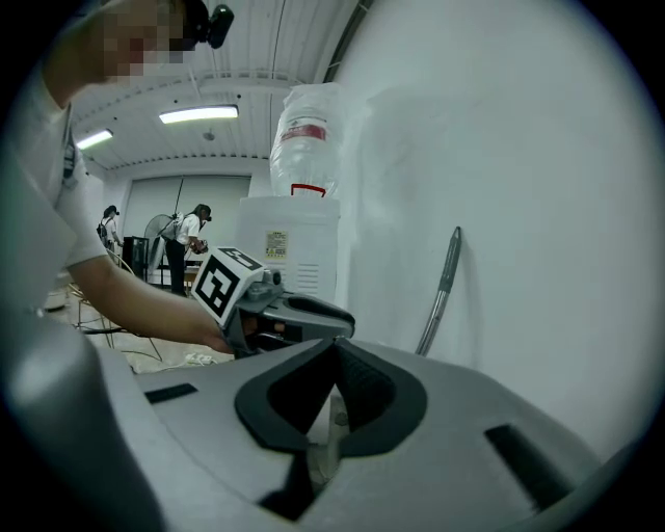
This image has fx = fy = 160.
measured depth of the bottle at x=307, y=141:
17.3 inches
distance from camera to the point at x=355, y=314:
22.7 inches
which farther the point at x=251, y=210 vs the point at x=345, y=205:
the point at x=345, y=205
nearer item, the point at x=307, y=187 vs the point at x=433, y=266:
the point at x=433, y=266
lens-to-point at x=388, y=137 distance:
16.8 inches
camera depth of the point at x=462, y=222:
9.0 inches
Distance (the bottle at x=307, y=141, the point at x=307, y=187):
6.4 inches
